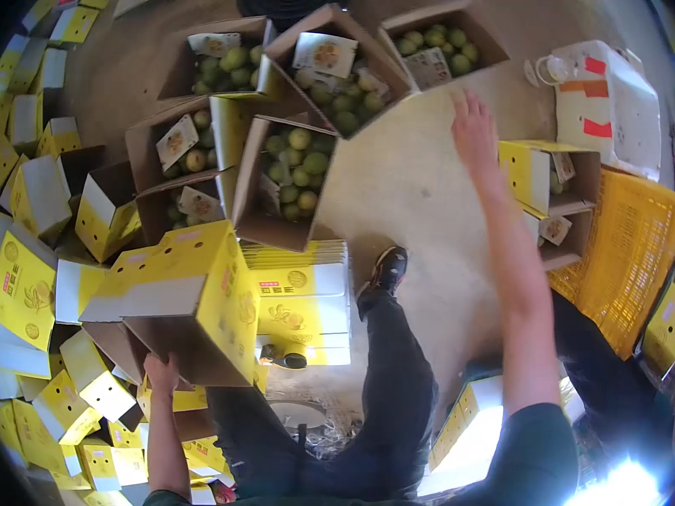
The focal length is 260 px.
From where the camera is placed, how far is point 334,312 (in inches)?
30.66

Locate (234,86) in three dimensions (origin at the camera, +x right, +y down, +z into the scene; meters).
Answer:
(-0.268, -0.422, 0.524)

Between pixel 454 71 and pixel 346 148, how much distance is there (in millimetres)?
382

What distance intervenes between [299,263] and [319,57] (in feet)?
1.807

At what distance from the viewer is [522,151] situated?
1.888ft

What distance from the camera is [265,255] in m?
0.742

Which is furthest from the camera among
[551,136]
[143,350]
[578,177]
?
[551,136]

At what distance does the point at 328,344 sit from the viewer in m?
0.854

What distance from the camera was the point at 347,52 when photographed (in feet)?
1.519

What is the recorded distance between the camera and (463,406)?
1.016m

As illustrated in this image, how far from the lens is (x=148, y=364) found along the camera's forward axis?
40.3 cm

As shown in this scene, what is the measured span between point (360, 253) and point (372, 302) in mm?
187

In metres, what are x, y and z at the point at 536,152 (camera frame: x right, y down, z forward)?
(0.524, -0.267, 0.494)

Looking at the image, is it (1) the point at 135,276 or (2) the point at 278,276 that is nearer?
(1) the point at 135,276

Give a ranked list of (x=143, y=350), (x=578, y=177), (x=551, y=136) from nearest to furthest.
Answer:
(x=143, y=350)
(x=578, y=177)
(x=551, y=136)

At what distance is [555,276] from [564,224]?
0.328 meters

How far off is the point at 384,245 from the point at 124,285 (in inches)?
30.31

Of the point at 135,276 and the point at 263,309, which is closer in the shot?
the point at 135,276

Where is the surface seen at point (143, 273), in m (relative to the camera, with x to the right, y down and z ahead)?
(-0.421, 0.046, 0.443)

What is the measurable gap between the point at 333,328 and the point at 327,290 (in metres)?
0.157

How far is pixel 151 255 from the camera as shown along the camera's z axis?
46.3 cm

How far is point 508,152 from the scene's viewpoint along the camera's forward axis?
641 mm
